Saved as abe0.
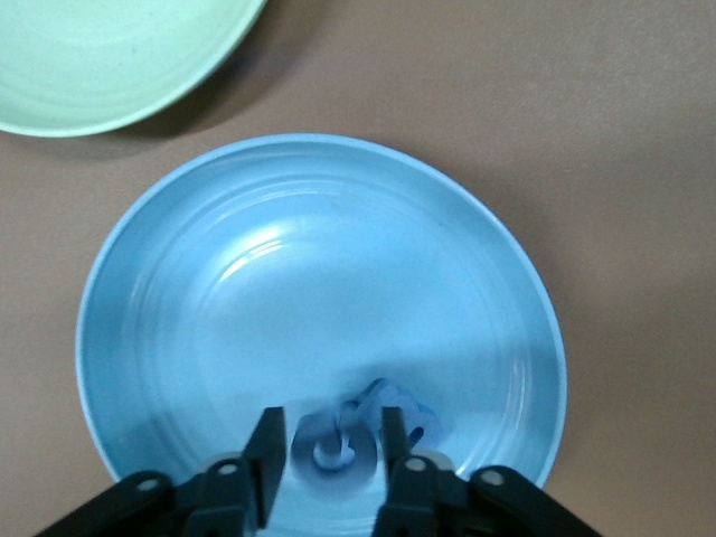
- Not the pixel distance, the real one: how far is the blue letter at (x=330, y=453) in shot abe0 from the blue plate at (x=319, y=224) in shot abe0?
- Around 0.090 meters.
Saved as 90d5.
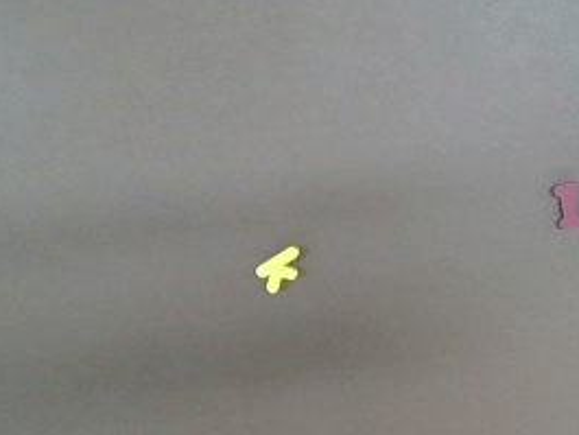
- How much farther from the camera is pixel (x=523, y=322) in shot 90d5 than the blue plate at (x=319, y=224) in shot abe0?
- 0.406 meters.
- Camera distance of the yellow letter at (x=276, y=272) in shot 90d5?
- Around 0.609 meters.
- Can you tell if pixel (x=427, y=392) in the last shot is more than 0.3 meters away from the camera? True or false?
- True.
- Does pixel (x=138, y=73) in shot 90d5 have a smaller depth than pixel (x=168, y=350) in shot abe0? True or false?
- False.
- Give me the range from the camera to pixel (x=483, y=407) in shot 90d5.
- Around 0.600 meters.
